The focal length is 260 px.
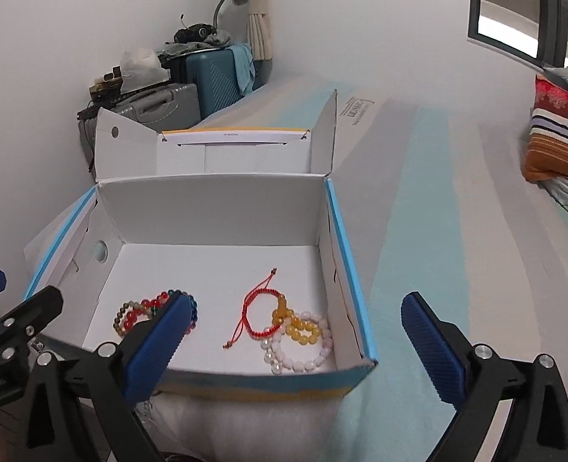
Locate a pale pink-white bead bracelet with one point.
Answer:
(298, 355)

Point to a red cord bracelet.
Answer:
(256, 314)

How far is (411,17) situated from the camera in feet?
2.55

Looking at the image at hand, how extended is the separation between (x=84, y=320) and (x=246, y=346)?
0.23 meters

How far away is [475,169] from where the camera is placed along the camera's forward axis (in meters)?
0.64

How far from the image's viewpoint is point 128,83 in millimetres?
699

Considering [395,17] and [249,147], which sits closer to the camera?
[249,147]

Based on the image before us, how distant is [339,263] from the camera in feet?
0.80

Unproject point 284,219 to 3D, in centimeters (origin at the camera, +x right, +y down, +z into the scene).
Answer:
(0.1, -1.6, 36.2)

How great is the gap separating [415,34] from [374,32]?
0.635 ft

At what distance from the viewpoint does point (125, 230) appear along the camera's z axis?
1.218 ft

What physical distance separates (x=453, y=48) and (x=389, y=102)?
0.44 metres

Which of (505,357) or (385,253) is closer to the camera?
(505,357)

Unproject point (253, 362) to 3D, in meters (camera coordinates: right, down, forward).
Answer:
(-0.035, 0.144, 0.262)

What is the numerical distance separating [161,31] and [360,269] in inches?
49.23

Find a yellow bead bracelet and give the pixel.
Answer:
[296,327]

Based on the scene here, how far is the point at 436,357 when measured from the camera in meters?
0.07

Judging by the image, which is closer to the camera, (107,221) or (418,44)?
(107,221)

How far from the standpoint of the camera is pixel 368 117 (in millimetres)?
893

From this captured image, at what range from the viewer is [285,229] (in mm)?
373
